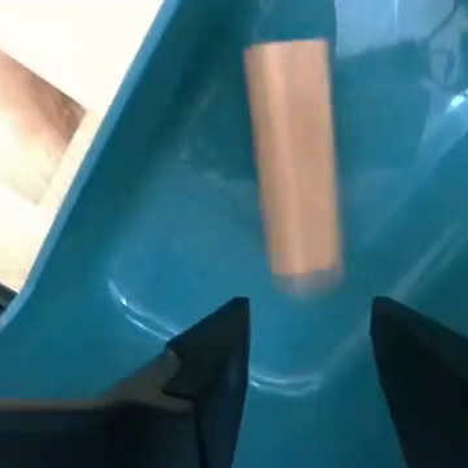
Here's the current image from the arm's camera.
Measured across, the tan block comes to 2.6 cm.
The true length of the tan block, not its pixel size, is 7.8 cm.
